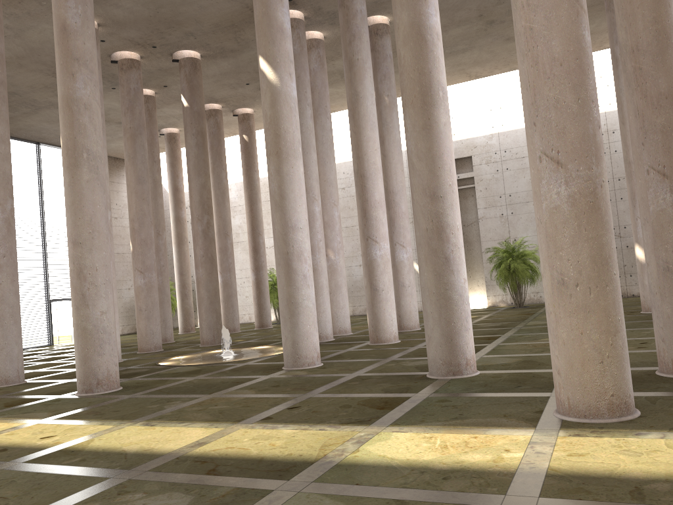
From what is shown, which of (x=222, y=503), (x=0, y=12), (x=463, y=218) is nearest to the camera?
(x=222, y=503)

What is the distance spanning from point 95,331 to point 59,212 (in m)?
22.4

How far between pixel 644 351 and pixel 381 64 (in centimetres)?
1275

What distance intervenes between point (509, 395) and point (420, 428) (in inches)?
74.0

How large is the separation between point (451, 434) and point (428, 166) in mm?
4885

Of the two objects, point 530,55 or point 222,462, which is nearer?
point 222,462

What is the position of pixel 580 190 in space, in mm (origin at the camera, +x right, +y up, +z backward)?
(2591, 661, -6202)

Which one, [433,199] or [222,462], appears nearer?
[222,462]

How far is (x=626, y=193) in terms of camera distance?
25424 mm

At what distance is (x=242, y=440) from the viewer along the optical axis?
6696 mm

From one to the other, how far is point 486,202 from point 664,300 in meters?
20.3

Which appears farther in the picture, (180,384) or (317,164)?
(317,164)

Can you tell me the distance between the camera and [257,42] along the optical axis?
12.9 metres

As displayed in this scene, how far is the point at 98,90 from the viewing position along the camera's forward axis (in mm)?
12074

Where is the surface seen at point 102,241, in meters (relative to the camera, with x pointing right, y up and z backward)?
(-4.70, 0.22, -11.68)

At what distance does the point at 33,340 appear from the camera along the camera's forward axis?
2888 centimetres

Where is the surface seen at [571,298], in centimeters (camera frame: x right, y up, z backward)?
(251, -49, -622)

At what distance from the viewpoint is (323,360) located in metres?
13.3

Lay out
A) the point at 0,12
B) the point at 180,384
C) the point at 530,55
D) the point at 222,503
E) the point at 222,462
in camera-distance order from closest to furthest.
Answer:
the point at 222,503
the point at 222,462
the point at 530,55
the point at 180,384
the point at 0,12

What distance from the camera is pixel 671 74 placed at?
8.00 m

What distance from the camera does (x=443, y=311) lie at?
31.3ft

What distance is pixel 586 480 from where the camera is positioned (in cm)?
446

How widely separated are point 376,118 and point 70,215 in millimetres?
8426
